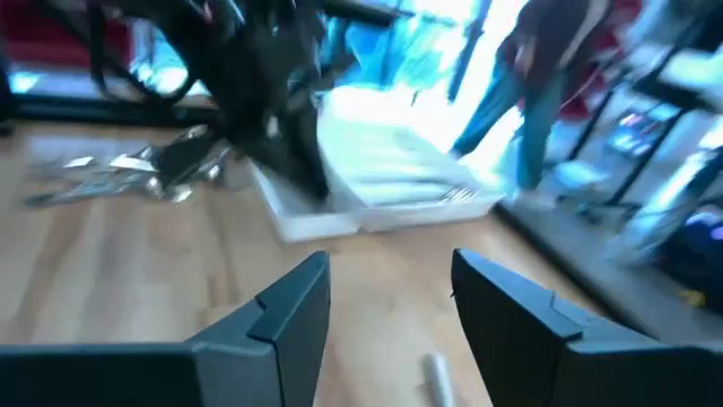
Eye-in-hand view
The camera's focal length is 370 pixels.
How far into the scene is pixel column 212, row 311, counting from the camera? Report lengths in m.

0.348m

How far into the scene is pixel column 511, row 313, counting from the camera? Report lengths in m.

0.074m

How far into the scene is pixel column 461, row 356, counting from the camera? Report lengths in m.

0.376m

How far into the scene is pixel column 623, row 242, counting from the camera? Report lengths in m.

2.469m

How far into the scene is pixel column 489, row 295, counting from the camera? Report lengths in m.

0.082m

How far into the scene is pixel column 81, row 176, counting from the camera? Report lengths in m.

0.464m

